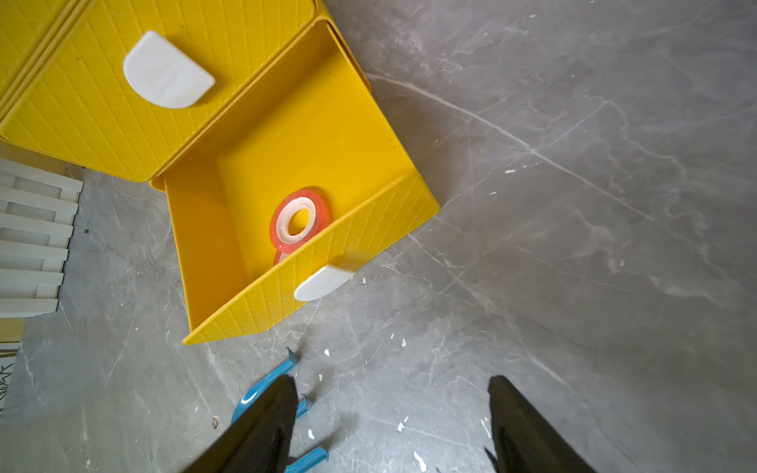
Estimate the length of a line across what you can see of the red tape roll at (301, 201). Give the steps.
Physical span ≈ 5.6 cm
Edges: (270, 238), (323, 199)
Span in the image = sqrt((323 - 270)^2 + (238 - 199)^2) = 66 px
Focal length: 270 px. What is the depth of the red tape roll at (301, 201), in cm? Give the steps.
Depth = focal length * physical span / span in the image = 270 * 5.6 / 66 = 22.9 cm
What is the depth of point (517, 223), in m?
0.17
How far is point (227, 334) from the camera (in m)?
0.19
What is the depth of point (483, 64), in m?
0.20
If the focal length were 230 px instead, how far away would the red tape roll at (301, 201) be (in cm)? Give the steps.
Depth = focal length * physical span / span in the image = 230 * 5.6 / 66 = 19.5 cm
